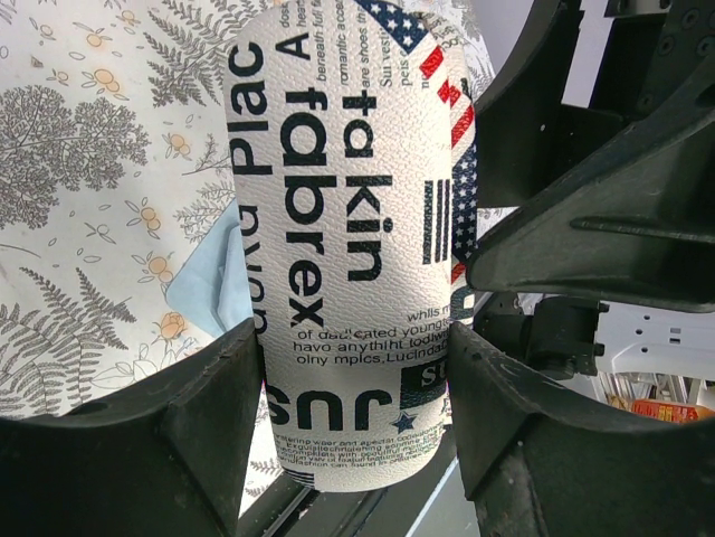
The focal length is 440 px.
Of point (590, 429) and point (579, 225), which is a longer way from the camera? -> point (579, 225)
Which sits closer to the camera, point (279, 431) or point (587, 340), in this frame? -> point (279, 431)
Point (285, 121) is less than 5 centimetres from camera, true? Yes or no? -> No
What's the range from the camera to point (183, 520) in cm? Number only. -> 8.0
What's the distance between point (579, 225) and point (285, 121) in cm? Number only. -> 8.9
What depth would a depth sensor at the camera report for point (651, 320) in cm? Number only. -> 42.9
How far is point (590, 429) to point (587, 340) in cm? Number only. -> 45.3
